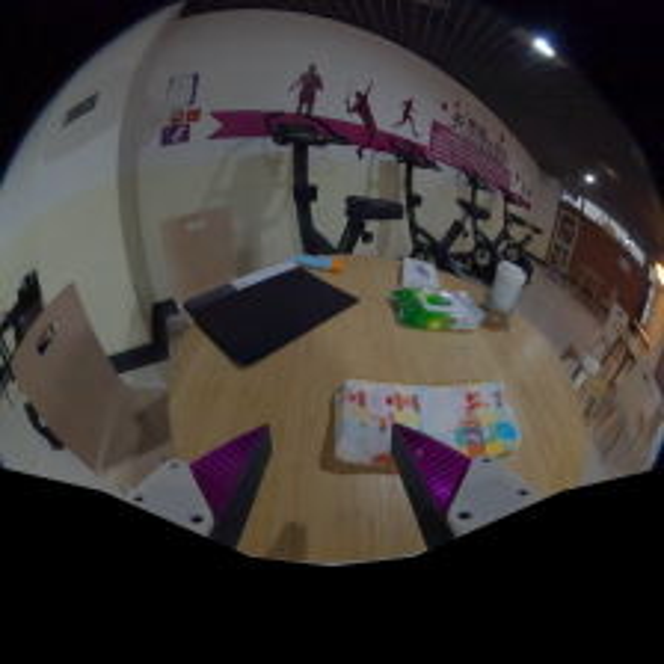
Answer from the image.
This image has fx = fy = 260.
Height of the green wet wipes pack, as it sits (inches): 1.6
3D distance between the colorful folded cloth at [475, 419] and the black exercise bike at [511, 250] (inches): 176.6
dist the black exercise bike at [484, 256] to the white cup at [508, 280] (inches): 112.4
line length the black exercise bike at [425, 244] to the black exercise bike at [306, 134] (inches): 52.7
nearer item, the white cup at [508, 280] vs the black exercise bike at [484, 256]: white cup
